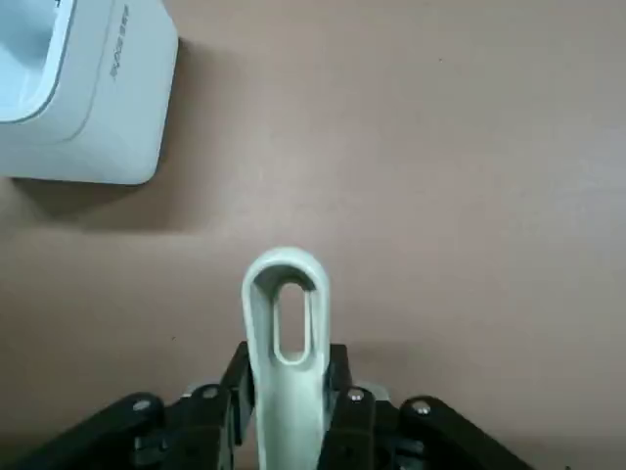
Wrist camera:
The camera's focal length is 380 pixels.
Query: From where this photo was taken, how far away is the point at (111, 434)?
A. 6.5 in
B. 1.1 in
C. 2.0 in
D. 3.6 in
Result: D
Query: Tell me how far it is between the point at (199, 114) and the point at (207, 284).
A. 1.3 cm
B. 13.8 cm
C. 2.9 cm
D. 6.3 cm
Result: B
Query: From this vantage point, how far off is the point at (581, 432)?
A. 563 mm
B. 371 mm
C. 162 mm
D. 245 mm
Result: D
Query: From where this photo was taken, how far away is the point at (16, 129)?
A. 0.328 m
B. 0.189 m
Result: B
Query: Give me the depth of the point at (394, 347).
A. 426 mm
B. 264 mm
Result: B
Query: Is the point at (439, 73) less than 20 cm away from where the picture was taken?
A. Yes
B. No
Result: B
